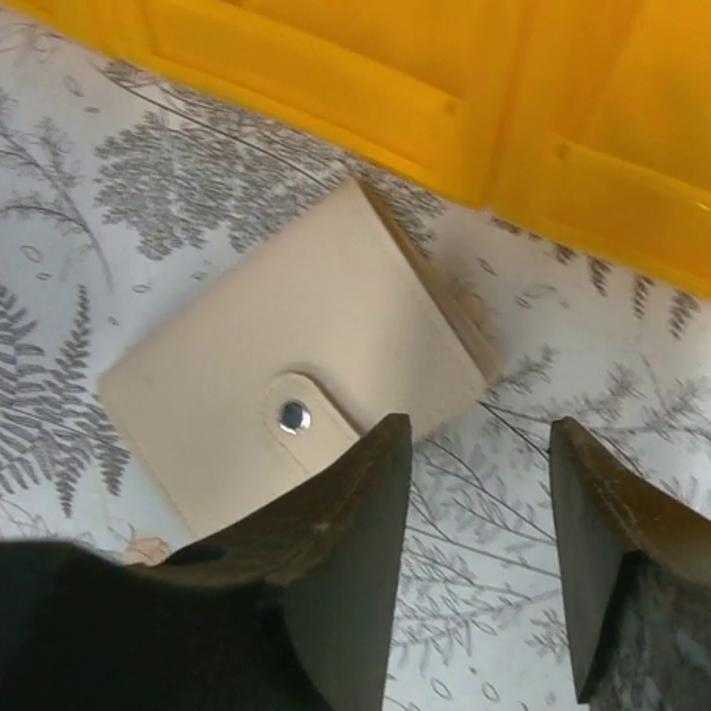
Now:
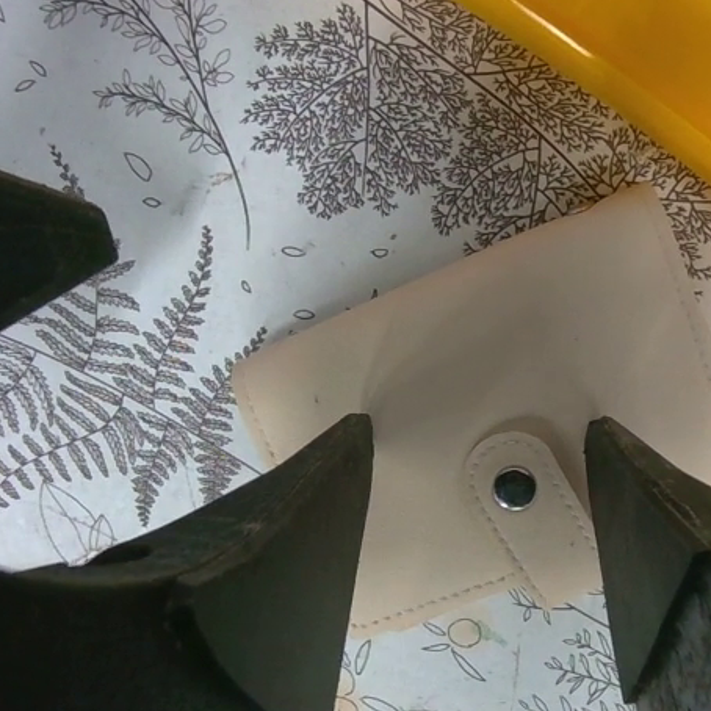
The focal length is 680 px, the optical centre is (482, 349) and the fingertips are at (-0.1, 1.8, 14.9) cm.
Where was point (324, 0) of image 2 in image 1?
[136, 113]
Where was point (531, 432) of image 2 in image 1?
[299, 372]
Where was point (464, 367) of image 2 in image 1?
[249, 337]
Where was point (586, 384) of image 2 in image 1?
[338, 333]
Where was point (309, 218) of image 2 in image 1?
[148, 262]
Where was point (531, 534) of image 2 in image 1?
[313, 448]
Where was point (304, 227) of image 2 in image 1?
[146, 270]
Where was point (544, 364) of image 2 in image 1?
[305, 323]
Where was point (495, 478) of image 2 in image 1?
[279, 411]
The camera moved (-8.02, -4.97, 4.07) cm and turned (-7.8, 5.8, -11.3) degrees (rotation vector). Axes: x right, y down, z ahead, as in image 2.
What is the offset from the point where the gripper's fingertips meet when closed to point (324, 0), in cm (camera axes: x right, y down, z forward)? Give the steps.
Match in image 1: (136, 113)
Lens distortion: small
Without the rotation = (136, 113) rotated by (7.8, -5.8, 11.3) degrees = (88, -95)
Parallax in x = 88 - 324 = -236 px
Pixels from centre = 88 - 482 = -394 px
Depth = (focal length · move right - pixels from centre · move ahead) / parallax = (680 · (-8.02) - (-394) · 4.07) / (-236) = (-5453.6 - (-1603.58)) / (-236) = -3850.02 / (-236) = 16.3 cm
Right of the camera = (x - centre x) · depth / focal length = (324 - 482) · 16.3 / 680 = -3.8 cm
Down from the camera = (y - centre y) · depth / focal length = (0 - 349) · 16.3 / 680 = -8.4 cm
From the fingertips = (right, down, depth) - fingertips = (-3.8, -8.4, 16.3) - (-0.1, 1.8, 14.9) = (-3.7, -10.2, 1.4) cm
Is that point where the fingertips would close? no
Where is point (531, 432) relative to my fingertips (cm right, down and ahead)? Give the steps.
Match in image 1: (299, 372)
Lens distortion: small
Without the rotation = (299, 372) rotated by (7.8, -5.8, 11.3) degrees = (230, 234)
Parallax in x = 230 - 531 = -301 px
Pixels from centre = 230 - 482 = -252 px
Depth = (focal length · move right - pixels from centre · move ahead) / parallax = (680 · (-8.02) - (-252) · 4.07) / (-301) = (-5453.6 - (-1025.64)) / (-301) = -4427.96 / (-301) = 14.7 cm
Right of the camera = (x - centre x) · depth / focal length = (531 - 482) · 14.7 / 680 = 1.1 cm
Down from the camera = (y - centre y) · depth / focal length = (432 - 349) · 14.7 / 680 = 1.8 cm
From the fingertips = (right, down, depth) - fingertips = (1.1, 1.8, 14.7) - (-0.1, 1.8, 14.9) = (1.2, 0.0, -0.2) cm
Is that point where the fingertips would close? yes
